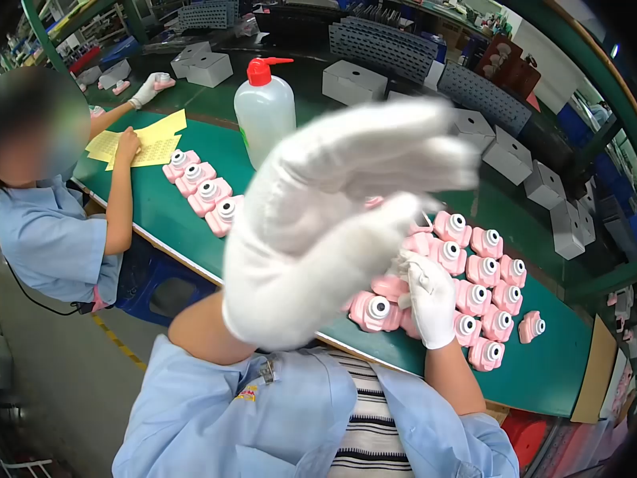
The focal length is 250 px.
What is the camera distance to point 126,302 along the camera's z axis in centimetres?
60.4

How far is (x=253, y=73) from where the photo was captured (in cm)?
27.9

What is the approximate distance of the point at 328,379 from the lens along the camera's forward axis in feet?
0.764

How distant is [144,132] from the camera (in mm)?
500

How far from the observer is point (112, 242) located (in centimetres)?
35.0

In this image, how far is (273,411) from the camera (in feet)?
0.588

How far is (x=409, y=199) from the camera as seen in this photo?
2.55 inches

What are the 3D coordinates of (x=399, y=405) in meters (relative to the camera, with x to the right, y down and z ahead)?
(0.086, 0.168, 0.198)

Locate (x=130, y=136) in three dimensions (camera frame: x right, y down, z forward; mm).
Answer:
(-473, -272, 447)

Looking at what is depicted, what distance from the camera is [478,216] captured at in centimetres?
47.6

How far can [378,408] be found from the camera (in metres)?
0.202
